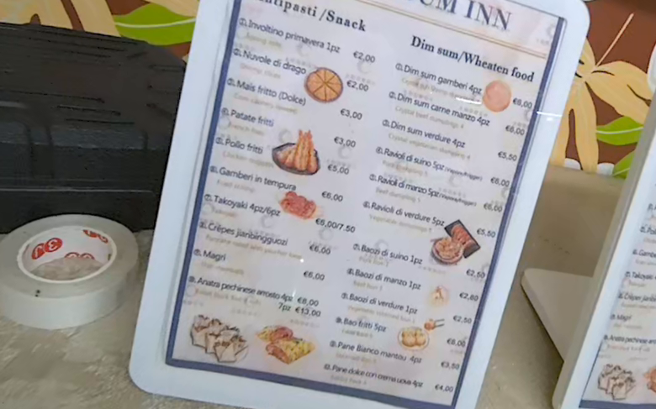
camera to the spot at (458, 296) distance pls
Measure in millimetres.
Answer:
280mm
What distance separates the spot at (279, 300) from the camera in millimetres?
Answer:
287mm
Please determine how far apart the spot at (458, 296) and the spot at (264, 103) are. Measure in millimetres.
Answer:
127mm
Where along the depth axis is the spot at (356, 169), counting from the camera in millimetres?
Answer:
267mm
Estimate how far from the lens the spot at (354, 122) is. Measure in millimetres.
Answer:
261mm
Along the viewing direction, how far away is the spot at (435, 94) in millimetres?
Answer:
254mm
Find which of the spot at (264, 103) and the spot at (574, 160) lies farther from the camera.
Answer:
The spot at (574, 160)
